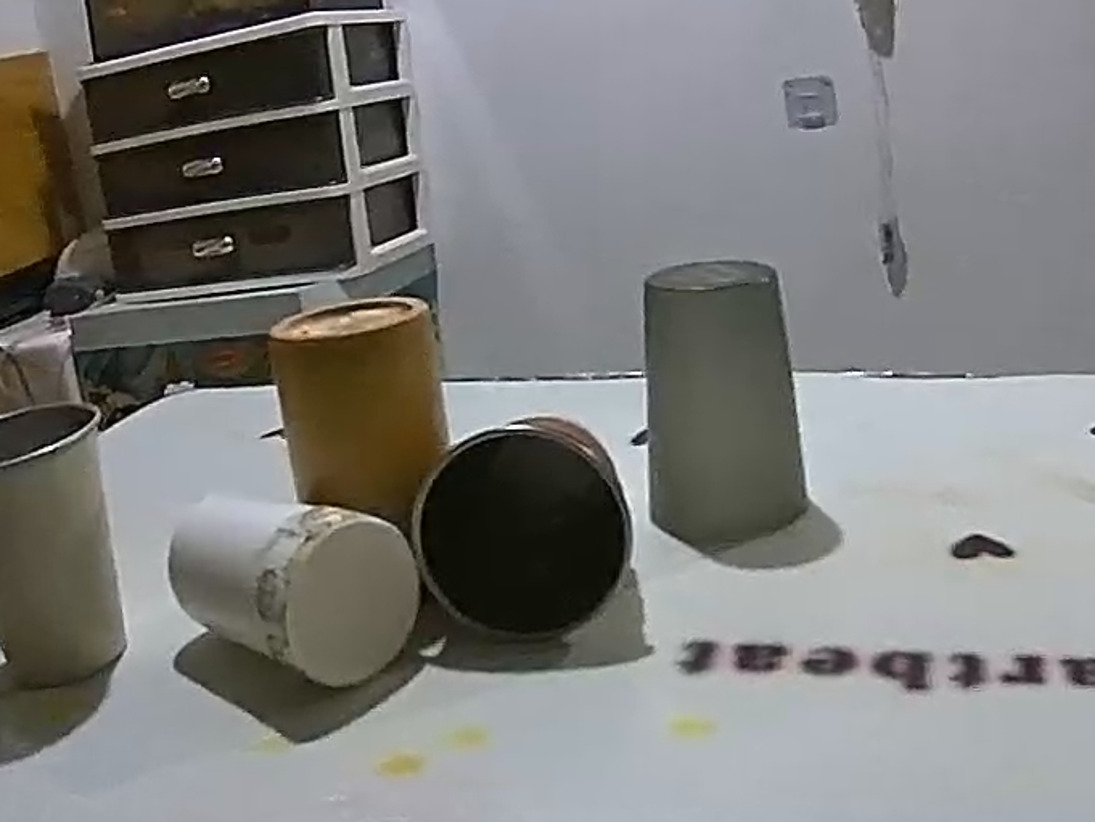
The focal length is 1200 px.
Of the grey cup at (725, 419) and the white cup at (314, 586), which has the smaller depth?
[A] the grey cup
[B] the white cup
[B]
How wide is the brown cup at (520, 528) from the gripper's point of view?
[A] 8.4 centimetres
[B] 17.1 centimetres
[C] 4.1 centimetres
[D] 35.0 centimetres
[A]
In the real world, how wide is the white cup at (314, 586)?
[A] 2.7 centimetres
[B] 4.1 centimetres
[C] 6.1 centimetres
[C]
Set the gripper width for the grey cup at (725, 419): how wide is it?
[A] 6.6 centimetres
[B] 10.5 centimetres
[A]
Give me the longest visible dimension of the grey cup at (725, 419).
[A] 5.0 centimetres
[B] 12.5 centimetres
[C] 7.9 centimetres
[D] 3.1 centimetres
[B]
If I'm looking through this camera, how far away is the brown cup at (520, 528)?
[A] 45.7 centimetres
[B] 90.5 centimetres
[A]
